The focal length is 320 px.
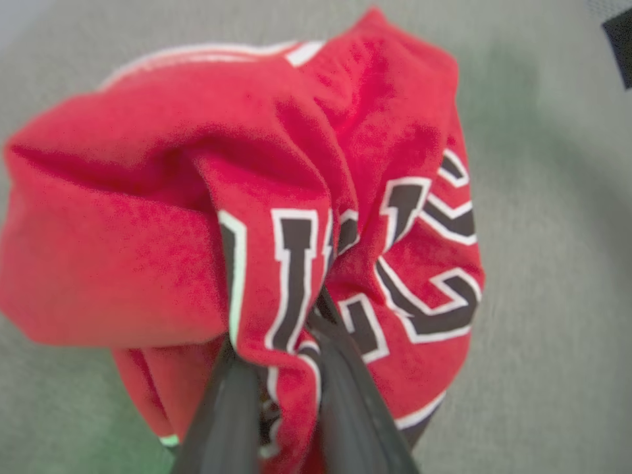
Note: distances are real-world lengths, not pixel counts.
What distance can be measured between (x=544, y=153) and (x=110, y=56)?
0.305m

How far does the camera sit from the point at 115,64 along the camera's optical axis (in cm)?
19.2

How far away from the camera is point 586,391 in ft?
0.591

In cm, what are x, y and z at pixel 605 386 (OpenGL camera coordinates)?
(15.9, -8.2, -18.7)

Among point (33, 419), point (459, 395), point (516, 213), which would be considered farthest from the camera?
point (516, 213)

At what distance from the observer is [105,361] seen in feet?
0.411

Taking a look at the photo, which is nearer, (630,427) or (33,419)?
(33,419)

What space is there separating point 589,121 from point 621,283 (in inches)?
5.59

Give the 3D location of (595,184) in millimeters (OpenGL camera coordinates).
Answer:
(204, 38, -249)

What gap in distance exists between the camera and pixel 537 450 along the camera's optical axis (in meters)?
0.158

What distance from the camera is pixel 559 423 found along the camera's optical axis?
0.548 ft

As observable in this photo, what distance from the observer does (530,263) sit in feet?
0.653

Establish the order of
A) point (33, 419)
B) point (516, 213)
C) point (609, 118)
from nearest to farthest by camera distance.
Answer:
1. point (33, 419)
2. point (516, 213)
3. point (609, 118)

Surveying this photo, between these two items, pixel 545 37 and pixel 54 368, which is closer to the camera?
pixel 54 368

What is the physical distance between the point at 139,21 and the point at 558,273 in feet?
1.052

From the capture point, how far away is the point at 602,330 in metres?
0.200

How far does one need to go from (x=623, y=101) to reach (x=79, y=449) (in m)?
0.472

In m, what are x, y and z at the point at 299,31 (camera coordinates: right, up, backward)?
(-0.012, 0.148, -0.229)

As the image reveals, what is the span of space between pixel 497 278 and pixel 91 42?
0.292 meters

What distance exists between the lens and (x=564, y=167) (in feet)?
0.801

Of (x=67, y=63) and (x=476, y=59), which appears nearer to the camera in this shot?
(x=67, y=63)

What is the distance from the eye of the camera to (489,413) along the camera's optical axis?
156mm

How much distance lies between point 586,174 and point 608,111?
0.099 meters
